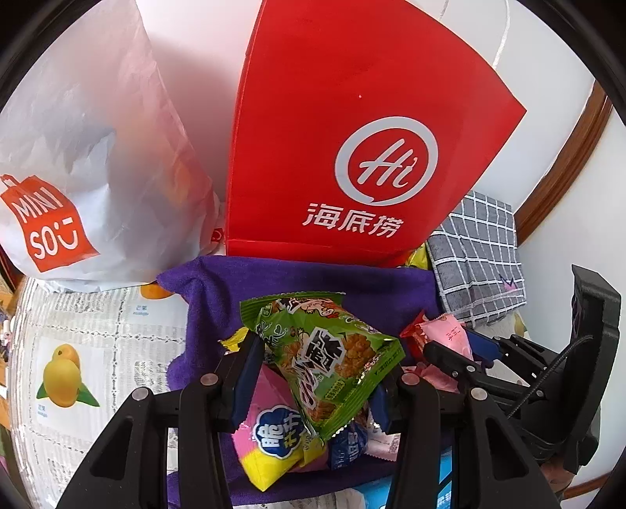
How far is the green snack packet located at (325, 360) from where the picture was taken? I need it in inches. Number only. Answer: 3
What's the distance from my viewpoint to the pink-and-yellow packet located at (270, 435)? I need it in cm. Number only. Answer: 12
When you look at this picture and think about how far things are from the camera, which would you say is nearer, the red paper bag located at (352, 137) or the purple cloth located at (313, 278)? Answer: red paper bag
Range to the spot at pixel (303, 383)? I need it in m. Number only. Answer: 0.09
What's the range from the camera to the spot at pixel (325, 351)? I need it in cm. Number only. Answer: 9
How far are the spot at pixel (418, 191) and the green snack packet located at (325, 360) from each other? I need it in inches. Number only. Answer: 7
